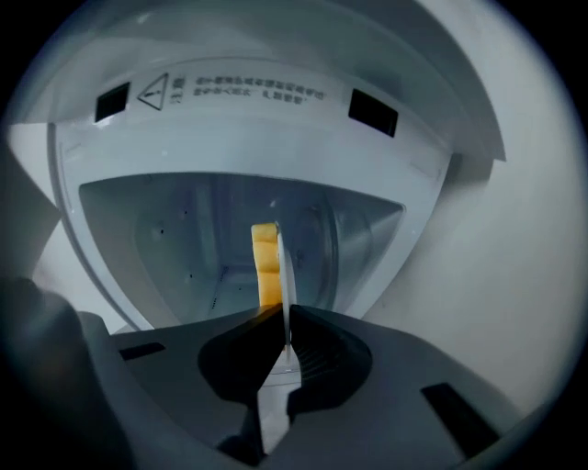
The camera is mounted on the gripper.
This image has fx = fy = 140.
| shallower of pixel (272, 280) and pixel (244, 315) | pixel (244, 315) |
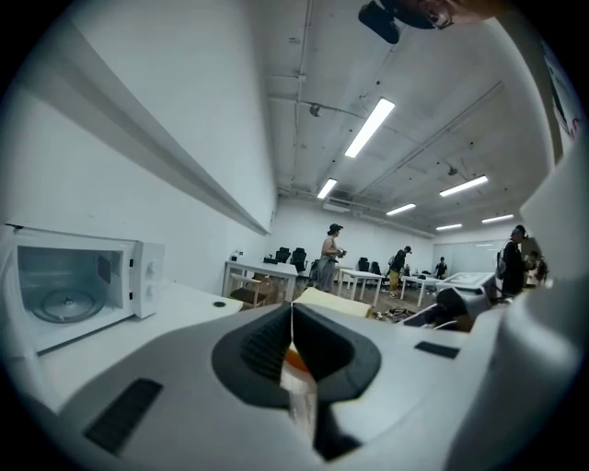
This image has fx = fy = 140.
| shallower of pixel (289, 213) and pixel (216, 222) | pixel (216, 222) |
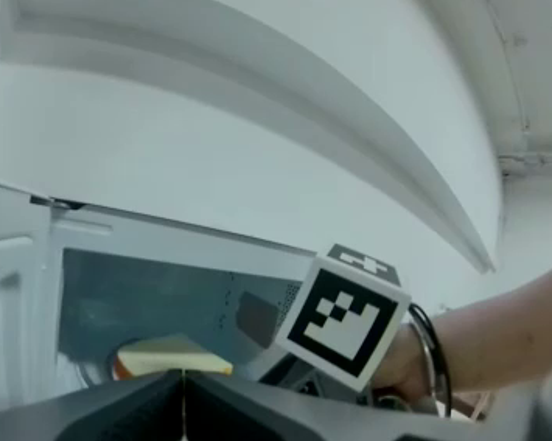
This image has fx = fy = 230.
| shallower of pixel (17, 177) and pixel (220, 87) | pixel (17, 177) |
